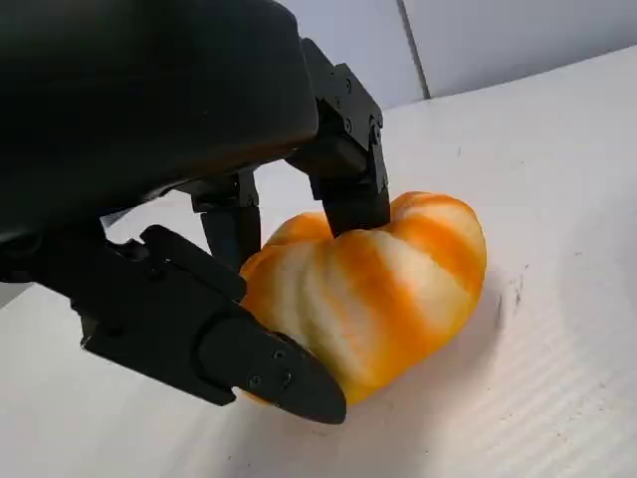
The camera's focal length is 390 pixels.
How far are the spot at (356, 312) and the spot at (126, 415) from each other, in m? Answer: That's roughly 0.148 meters.
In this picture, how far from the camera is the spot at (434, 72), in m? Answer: About 0.431 meters.
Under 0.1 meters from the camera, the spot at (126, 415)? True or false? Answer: false
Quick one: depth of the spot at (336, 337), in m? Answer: Maybe 0.117 meters.
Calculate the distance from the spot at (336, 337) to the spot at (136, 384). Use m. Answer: It comes to 0.152 meters.
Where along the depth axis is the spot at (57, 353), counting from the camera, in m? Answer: 0.284 meters or so.
